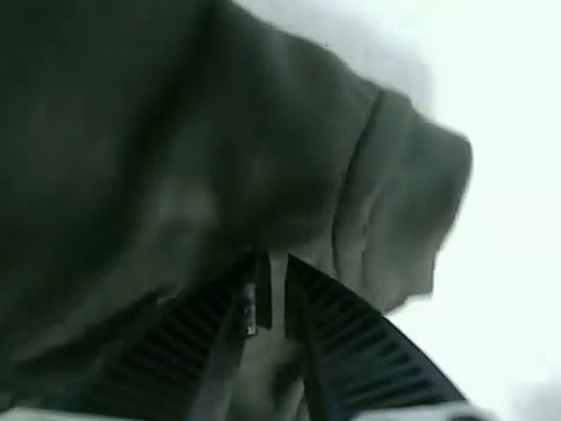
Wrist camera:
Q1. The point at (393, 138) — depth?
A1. 12.7 cm.

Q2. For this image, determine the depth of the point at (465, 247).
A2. 15.2 cm.

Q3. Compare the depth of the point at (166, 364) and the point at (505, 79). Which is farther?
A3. The point at (505, 79).

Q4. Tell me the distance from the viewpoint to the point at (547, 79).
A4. 13.5 cm.

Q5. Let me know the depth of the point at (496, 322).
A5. 16.0 cm.

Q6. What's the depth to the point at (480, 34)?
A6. 13.1 cm.

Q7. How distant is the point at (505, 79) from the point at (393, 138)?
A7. 3.6 cm.

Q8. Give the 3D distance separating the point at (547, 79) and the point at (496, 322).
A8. 7.3 cm.

